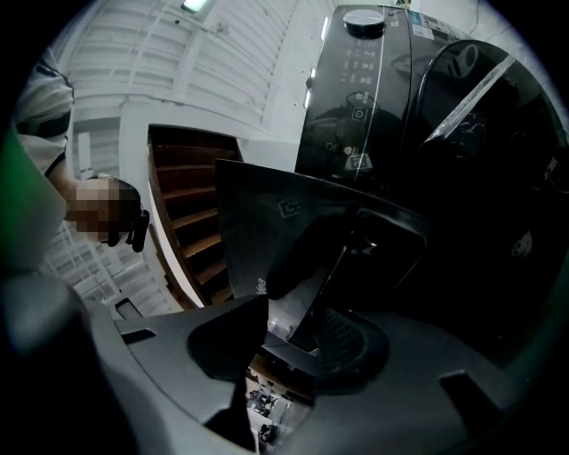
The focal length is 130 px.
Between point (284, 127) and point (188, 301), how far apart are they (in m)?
3.93

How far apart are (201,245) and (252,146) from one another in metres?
1.66

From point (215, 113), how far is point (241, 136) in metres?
0.56

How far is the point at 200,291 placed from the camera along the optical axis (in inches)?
42.98

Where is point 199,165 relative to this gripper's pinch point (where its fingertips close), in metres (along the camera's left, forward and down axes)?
(1.098, 1.323, -0.866)

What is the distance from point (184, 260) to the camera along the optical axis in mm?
1034

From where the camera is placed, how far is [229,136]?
1.71 m

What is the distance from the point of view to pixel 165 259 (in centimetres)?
121.9

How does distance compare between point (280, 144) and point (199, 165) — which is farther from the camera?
point (280, 144)

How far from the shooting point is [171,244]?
104.3cm

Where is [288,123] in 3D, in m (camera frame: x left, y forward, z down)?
(-0.030, 3.011, -2.798)

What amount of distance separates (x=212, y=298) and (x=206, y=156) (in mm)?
1725

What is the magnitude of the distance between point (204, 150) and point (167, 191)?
0.73m

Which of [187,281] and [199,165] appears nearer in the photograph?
[187,281]

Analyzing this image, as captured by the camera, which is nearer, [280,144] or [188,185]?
[188,185]

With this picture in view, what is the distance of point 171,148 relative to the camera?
1053mm

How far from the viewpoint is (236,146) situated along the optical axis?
1985mm

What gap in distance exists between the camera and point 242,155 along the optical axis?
199.3 cm

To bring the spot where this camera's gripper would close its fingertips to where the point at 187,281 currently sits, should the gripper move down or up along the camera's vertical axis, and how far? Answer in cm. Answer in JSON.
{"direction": "down", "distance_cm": 48.4}

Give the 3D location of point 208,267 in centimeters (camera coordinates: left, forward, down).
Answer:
(84.6, 130.0, 40.5)

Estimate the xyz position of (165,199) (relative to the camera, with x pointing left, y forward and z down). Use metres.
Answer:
(1.122, 0.981, -0.284)

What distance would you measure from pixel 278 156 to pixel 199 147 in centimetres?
105.9

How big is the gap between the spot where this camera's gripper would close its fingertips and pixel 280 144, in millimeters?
2052

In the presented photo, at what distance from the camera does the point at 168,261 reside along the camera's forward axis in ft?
4.01
